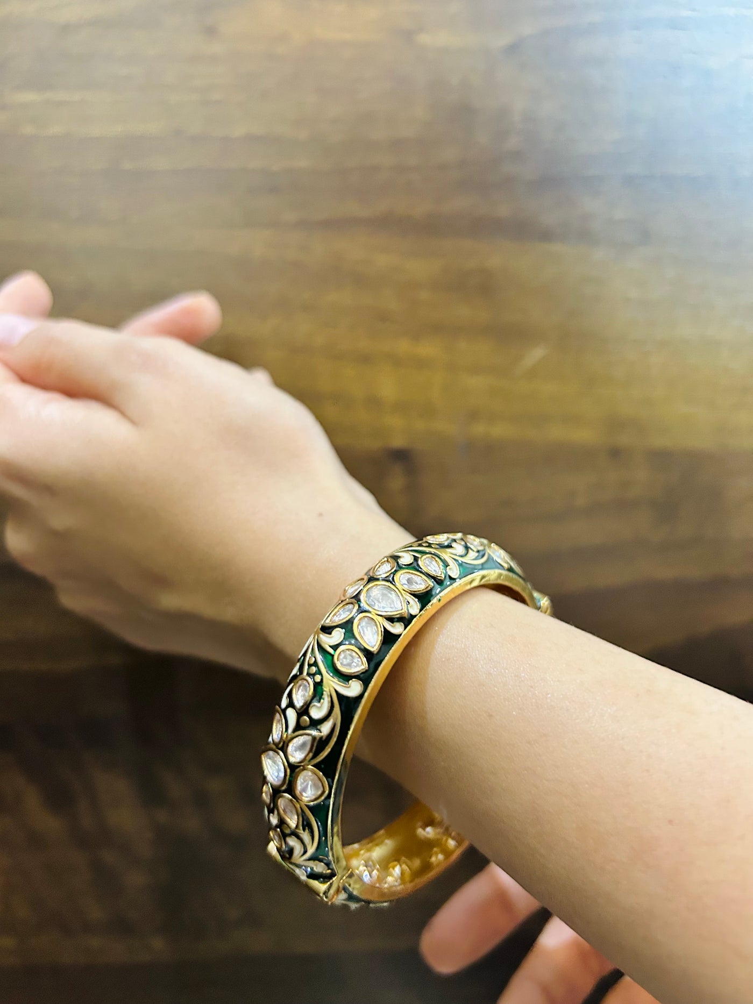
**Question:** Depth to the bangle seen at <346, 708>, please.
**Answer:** About 6.4 inches

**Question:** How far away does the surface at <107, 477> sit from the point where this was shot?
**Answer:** About 8.5 inches

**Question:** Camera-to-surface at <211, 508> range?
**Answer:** About 8.4 inches

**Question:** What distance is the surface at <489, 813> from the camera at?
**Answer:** About 6.4 inches

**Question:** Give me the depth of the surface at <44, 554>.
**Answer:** About 9.3 inches

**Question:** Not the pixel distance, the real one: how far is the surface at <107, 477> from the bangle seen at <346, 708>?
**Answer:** About 3.5 inches

